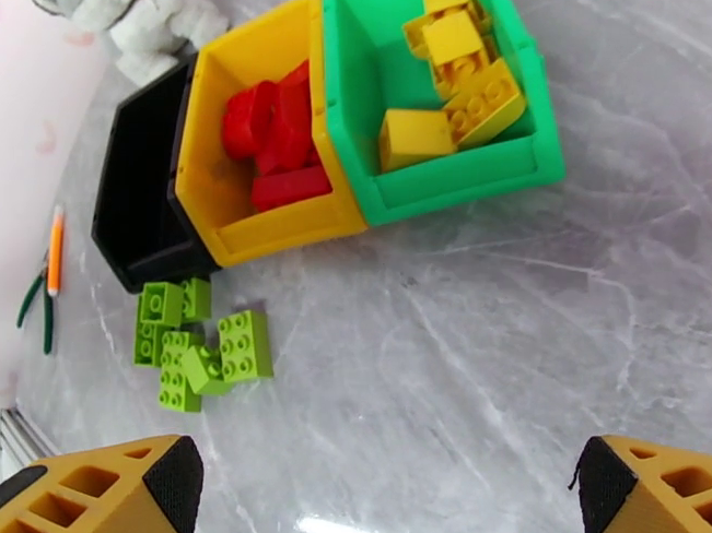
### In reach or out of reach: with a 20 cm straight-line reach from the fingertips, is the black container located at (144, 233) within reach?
Nope

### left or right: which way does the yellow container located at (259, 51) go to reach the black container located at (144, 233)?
Left

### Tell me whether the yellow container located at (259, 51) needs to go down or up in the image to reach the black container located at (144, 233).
Down

